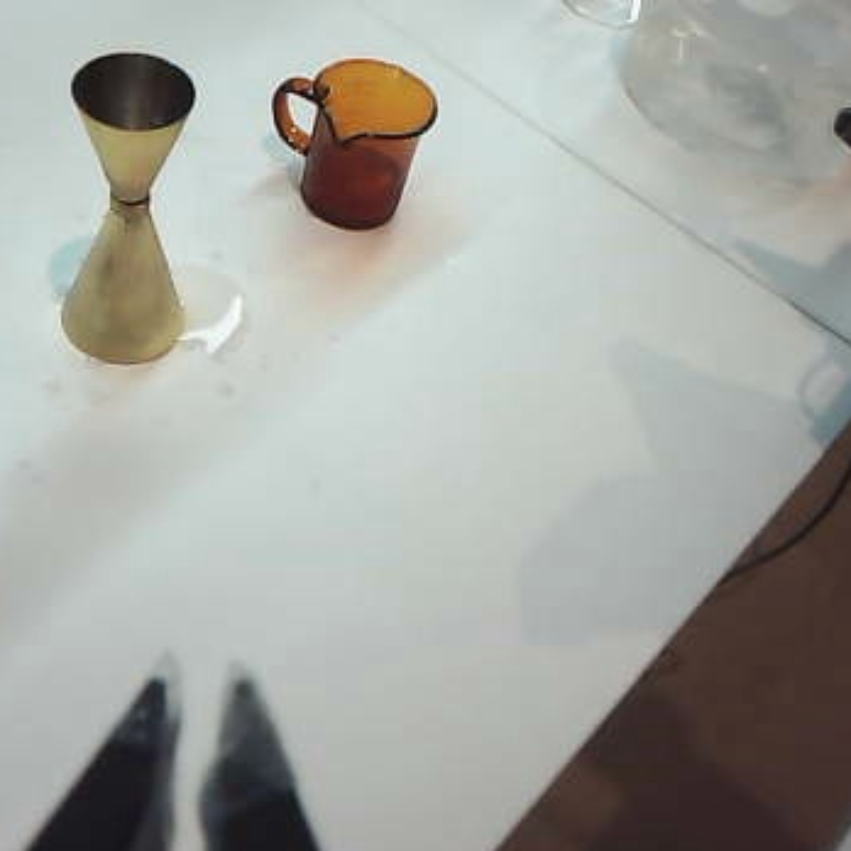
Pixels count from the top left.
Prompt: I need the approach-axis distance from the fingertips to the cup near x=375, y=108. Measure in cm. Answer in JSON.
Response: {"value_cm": 42.5}

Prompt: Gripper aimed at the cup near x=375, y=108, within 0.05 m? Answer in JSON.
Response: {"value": false}

